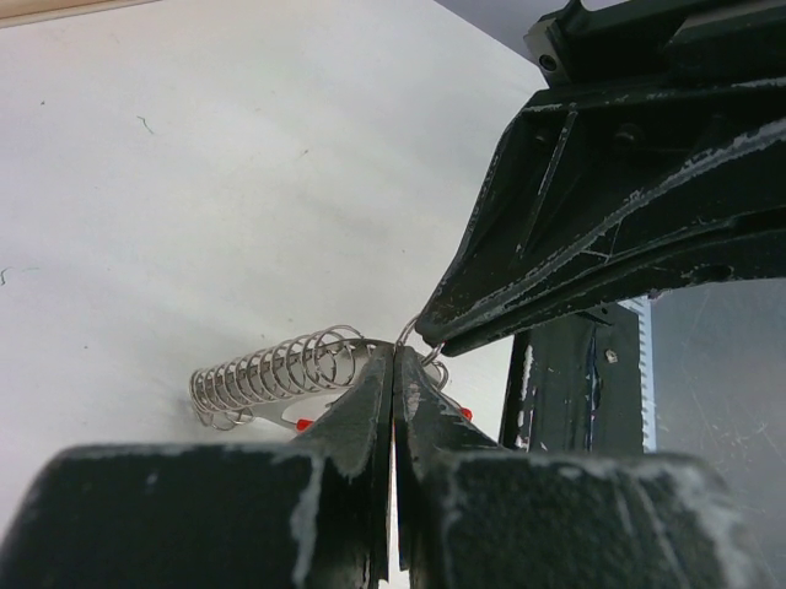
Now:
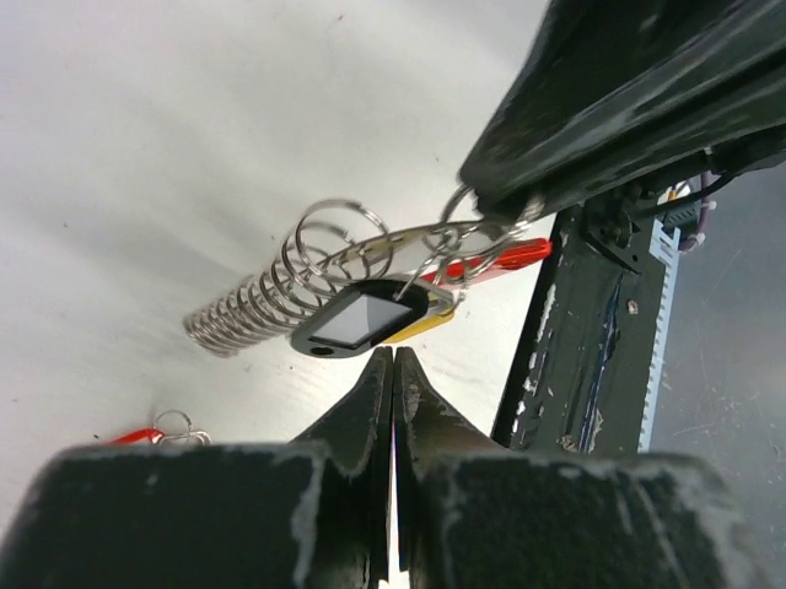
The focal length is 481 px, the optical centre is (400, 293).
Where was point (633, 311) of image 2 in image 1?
[612, 359]
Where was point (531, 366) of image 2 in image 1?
[520, 424]
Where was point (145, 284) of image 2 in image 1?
[155, 389]
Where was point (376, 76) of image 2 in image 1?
[341, 192]
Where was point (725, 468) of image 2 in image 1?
[747, 506]
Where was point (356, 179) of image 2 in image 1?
[333, 278]
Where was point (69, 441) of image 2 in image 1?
hidden
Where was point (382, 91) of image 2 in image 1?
[348, 203]
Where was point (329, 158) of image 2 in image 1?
[308, 264]
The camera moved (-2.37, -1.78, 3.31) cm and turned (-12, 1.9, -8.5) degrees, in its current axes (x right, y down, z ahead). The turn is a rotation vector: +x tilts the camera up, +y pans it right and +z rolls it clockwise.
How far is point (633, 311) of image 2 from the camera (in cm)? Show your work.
In image 1: (612, 359)
Lens distortion: small
Corrected for the turn = (612, 359) rotated by (12, -1.9, 8.5) degrees = (586, 287)
Disparity in x = 586 - 633 = -47 px
Pixels from centre = 586 - 400 = 186 px
Depth = (focal length * move right - pixels from centre * move ahead) / disparity = (481 * (-2.37) - 186 * 3.31) / (-47) = (-1139.97 - 615.66) / (-47) = -1755.63 / (-47) = 37.4 cm
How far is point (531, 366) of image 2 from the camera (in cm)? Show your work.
In image 1: (520, 424)
Lens distortion: small
Corrected for the turn = (520, 424) rotated by (12, -1.9, 8.5) degrees = (487, 334)
Disparity in x = 487 - 531 = -44 px
Pixels from centre = 487 - 400 = 87 px
Depth = (focal length * move right - pixels from centre * move ahead) / disparity = (481 * (-2.37) - 87 * 3.31) / (-44) = (-1139.97 - 287.97) / (-44) = -1427.94 / (-44) = 32.5 cm
